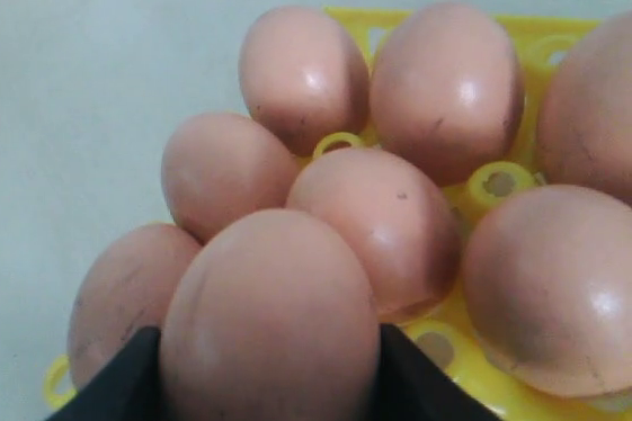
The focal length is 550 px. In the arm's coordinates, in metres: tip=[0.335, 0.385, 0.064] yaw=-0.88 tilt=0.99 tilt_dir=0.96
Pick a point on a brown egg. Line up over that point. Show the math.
Brown egg: pixel (269, 359)
Going straight down, the gripper lands at: (267, 364)
Offset right in the picture ≈ 0.011 m
Offset up in the picture ≈ -0.009 m
Picture right, in the arm's axes = (cos(yaw), sin(yaw)) = (cos(-0.88), sin(-0.88)) = (0.637, -0.771)
Picture up, in the arm's axes = (-sin(yaw), cos(yaw)) = (0.771, 0.637)
Move = offset right × picture right + offset up × picture up = 0.011 × (0.637, -0.771) + (-0.009) × (0.771, 0.637) = (0.000, -0.014) m
Goal = tip + move = (0.335, 0.385) + (0.000, -0.014) = (0.335, 0.371) m
Length of the move = √(0.000² + (-0.014)²) = 0.014 m
Already lined up (within 0.02 m)? 0.014 < 0.02, so yes
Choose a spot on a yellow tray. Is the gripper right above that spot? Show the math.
Yellow tray: pixel (497, 180)
Going straight down, the gripper lands at: (267, 364)
Offset right in the picture ≈ 0.057 m
Offset up in the picture ≈ 0.050 m
Picture right, in the arm's axes = (cos(yaw), sin(yaw)) = (cos(-0.88), sin(-0.88)) = (0.637, -0.771)
Picture up, in the arm's axes = (-sin(yaw), cos(yaw)) = (0.771, 0.637)
Move = offset right × picture right + offset up × picture up = 0.057 × (0.637, -0.771) + 0.050 × (0.771, 0.637) = (0.075, -0.012) m
Goal = tip + move = (0.335, 0.385) + (0.075, -0.012) = (0.410, 0.373) m
Length of the move = √(0.075² + (-0.012)²) = 0.076 m
Lined up (within 0.02 m)? 0.076 ≥ 0.02, so no
